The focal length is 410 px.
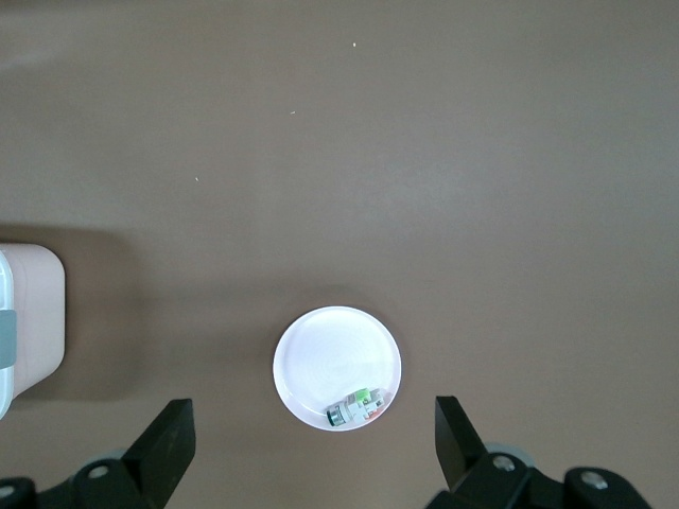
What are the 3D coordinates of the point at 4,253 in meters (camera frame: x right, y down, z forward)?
(-0.389, -0.003, 0.469)

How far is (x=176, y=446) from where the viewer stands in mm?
133

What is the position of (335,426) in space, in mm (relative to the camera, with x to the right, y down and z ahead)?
(-9, 244, 585)

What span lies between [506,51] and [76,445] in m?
0.86

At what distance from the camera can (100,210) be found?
0.59 m

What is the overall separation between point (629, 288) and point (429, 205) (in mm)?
321

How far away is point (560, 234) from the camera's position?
592 millimetres

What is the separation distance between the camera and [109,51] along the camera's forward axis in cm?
57.6

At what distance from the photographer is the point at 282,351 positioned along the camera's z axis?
596mm

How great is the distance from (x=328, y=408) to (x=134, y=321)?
0.31 meters

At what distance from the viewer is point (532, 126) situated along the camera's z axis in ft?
1.91

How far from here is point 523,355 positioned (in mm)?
604

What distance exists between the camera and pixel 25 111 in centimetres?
58.2

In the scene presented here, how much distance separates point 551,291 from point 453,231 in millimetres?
169

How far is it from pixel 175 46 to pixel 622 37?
0.63 m

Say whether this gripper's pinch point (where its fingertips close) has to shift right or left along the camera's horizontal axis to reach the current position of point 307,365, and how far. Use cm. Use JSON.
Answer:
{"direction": "left", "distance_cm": 4.0}

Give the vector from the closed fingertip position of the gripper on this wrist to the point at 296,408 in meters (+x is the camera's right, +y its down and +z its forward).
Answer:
(-0.055, 0.162, 0.433)

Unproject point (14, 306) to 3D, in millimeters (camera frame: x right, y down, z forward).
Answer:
(-376, 58, 466)

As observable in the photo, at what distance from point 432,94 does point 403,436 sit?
0.50 meters

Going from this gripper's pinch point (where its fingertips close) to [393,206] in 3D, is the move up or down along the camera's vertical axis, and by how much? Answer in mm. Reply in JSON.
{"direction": "up", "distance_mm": 131}

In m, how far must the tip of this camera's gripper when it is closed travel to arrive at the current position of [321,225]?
0.44

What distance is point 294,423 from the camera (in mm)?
611
